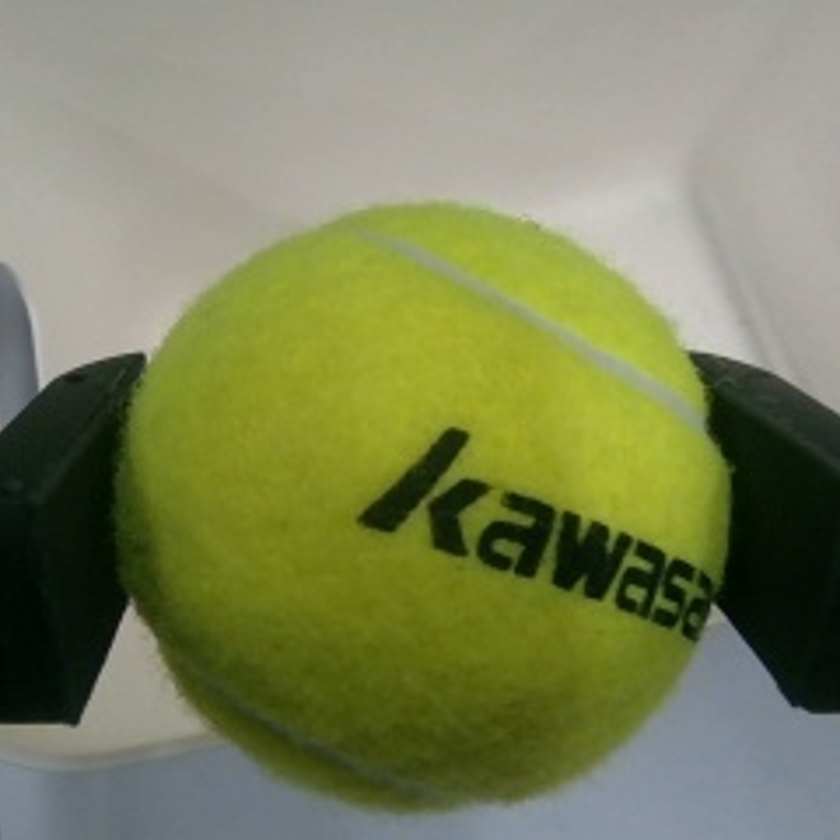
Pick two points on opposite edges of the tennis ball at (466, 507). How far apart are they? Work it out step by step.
Real size ≈ 6.4 cm
Edge pixels: (117, 507), (726, 507)
Size in the image = 726 − 117 = 609 px
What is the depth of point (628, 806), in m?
0.234
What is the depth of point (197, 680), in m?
0.075
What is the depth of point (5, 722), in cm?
7.6
